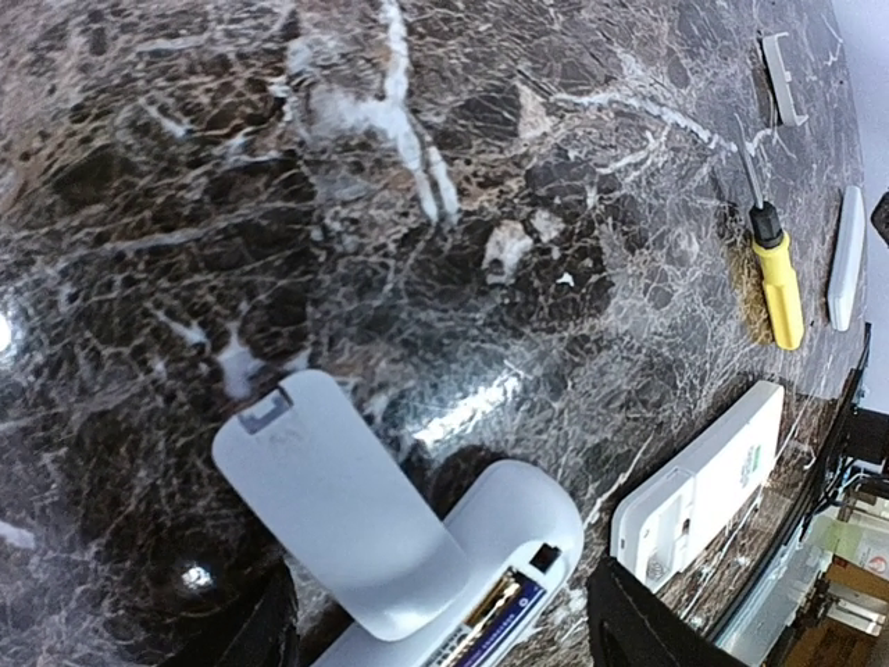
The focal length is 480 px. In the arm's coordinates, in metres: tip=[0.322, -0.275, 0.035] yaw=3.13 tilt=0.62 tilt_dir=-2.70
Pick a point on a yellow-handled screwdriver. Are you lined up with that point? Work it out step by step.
Yellow-handled screwdriver: at (770, 236)
Going straight down, the gripper lands at: (442, 586)
Error right in the picture ≈ 0.180 m
Error up in the picture ≈ 0.080 m
Picture right, in the arm's axes = (cos(yaw), sin(yaw)) = (cos(3.13), sin(3.13)) = (-1.000, 0.012)
Picture up, in the arm's axes = (-sin(yaw), cos(yaw)) = (-0.012, -1.000)
Move = error right · picture right + error up · picture up = 0.180 · (-1.000, 0.012) + 0.080 · (-0.012, -1.000) = (-0.181, -0.078) m
Goal = tip + move = (0.322, -0.275) + (-0.181, -0.078) = (0.141, -0.353) m
Length of the move = √((-0.181)² + (-0.078)²) = 0.197 m
Lined up (within 0.02 m)? 0.197 ≥ 0.02, so no
